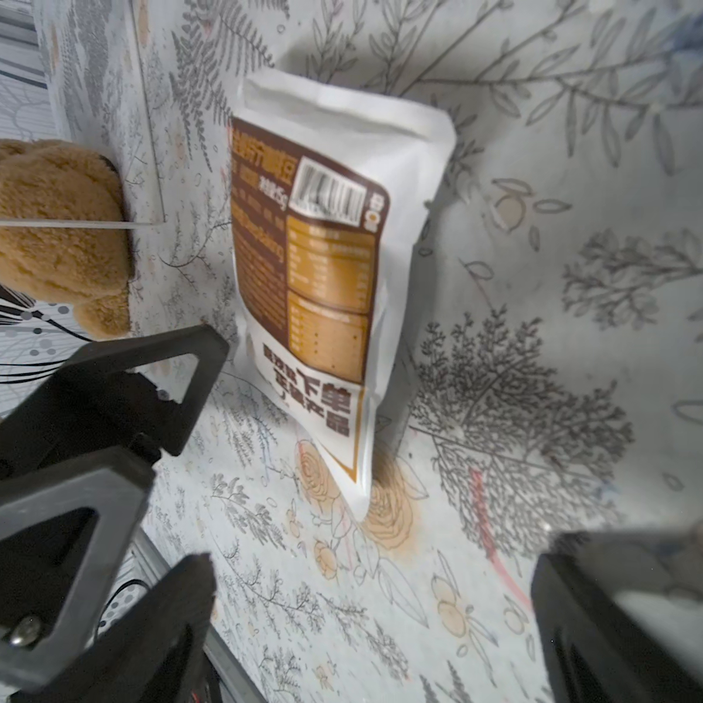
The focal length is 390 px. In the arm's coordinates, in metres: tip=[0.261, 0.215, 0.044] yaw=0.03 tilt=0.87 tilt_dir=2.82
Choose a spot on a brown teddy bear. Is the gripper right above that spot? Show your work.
Brown teddy bear: at (48, 179)
Spot straight below the gripper: (457, 520)
Error right in the picture ≈ -0.336 m
Error up in the picture ≈ 0.128 m
Picture right, in the arm's axes = (cos(yaw), sin(yaw)) = (cos(0.03), sin(0.03)) = (1.000, 0.030)
Picture up, in the arm's axes = (-sin(yaw), cos(yaw)) = (-0.030, 1.000)
Move = error right × picture right + error up × picture up = -0.336 × (1.000, 0.030) + 0.128 × (-0.030, 1.000) = (-0.340, 0.118) m
New position = tip + move = (0.261, 0.215) + (-0.340, 0.118) = (-0.079, 0.333) m
Length of the move = √((-0.340)² + 0.118²) = 0.360 m
Lined up (within 0.02 m)? 0.360 ≥ 0.02, so no
